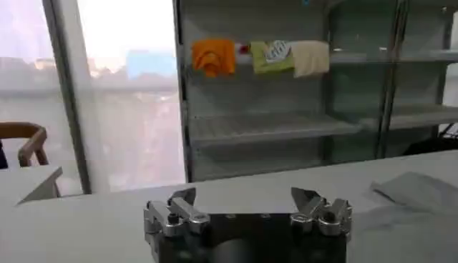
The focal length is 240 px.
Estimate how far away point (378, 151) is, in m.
1.19
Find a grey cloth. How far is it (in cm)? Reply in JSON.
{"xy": [406, 232], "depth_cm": 37.2}
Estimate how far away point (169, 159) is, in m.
1.67
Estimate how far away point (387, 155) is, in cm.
176.2
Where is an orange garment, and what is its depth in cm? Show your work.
Location: (213, 51)
Edge pixels: (192, 57), (235, 57)
Apparent size = 235 - 192 = 43 px
Actual size ≈ 18.0 cm
Distance from the camera = focal length * actual size / apparent size = 240 * 18.0 / 43 = 100.5 cm
